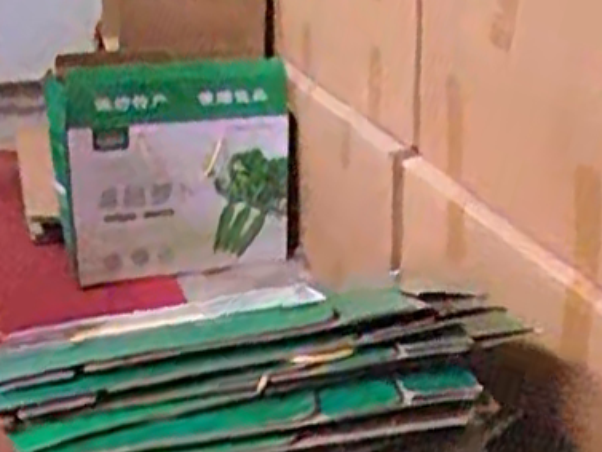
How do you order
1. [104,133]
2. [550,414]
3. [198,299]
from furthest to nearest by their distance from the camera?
1. [198,299]
2. [104,133]
3. [550,414]

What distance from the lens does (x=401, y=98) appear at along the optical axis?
54.53 inches

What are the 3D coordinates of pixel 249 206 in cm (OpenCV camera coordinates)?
(-8.8, -3.3, 175.2)

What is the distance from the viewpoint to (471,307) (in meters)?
0.886

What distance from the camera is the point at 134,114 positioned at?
161.9 centimetres

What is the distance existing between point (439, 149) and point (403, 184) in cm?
7.1

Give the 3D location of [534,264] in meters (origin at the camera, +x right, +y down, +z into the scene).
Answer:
(0.245, 0.040, 1.062)

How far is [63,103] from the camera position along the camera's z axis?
5.396 feet

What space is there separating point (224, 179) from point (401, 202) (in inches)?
16.93

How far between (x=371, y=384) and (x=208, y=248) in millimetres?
925

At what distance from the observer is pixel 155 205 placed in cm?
168.9

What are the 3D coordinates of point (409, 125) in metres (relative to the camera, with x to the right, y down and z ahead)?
(0.148, -0.137, 1.383)

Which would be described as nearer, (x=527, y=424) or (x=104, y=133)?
(x=527, y=424)

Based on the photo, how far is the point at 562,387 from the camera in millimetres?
989

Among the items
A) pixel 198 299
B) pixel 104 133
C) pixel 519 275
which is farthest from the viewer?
pixel 198 299

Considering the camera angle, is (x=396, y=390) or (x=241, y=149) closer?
(x=396, y=390)

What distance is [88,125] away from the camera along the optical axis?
1.619 meters

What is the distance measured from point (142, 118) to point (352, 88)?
340mm

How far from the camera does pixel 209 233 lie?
68.67 inches

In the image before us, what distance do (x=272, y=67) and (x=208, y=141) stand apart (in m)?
0.190

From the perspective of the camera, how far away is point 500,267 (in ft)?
3.791

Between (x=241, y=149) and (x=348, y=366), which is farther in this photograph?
(x=241, y=149)

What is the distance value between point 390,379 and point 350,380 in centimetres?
3.4
